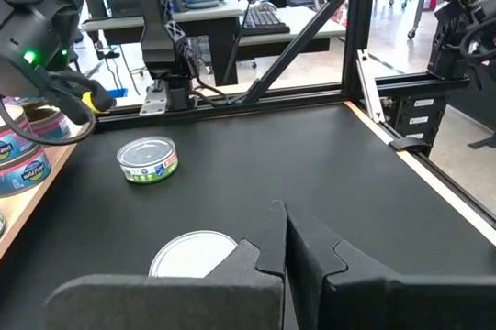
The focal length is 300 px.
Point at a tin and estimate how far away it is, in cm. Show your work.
Position in the image: (147, 156)
Endpoints: (120, 167), (175, 153)
Size in the image = sqrt((175 - 120)^2 + (167 - 153)^2) = 57 px
Real size ≈ 8.0 cm
Distance = focal length * real size / size in the image = 300 * 8.0 / 57 = 42.1 cm
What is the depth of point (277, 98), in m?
0.625
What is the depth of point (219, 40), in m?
0.908
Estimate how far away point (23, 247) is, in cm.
34.6
